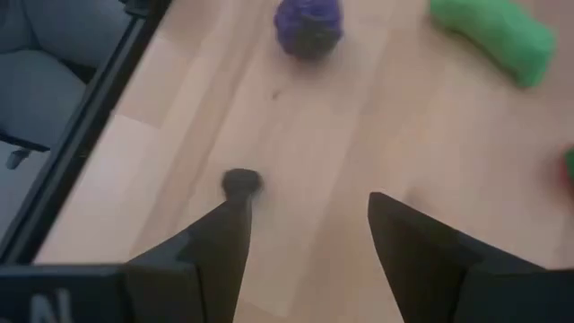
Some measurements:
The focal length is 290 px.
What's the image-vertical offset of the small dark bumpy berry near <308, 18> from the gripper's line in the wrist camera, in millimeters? up by 75 millimeters
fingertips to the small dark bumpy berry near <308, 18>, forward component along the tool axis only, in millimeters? ~105 millimeters
